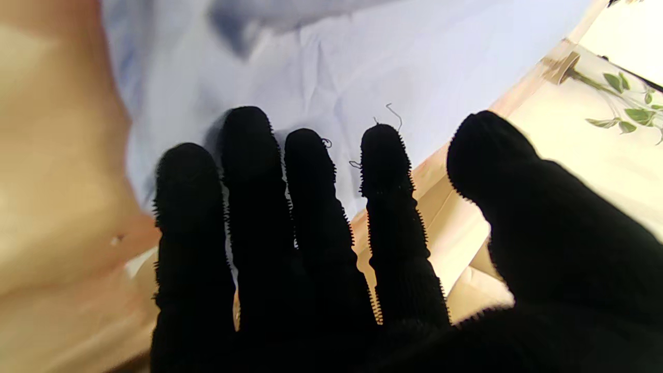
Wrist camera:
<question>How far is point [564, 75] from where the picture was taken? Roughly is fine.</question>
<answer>35 inches</answer>
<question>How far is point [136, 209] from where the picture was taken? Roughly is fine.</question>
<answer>4 inches</answer>
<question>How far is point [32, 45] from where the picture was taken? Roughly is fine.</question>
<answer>2 inches</answer>
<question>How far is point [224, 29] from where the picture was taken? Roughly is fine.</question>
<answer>3 inches</answer>
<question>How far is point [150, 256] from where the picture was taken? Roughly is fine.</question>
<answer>5 inches</answer>
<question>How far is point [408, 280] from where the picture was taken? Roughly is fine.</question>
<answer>4 inches</answer>
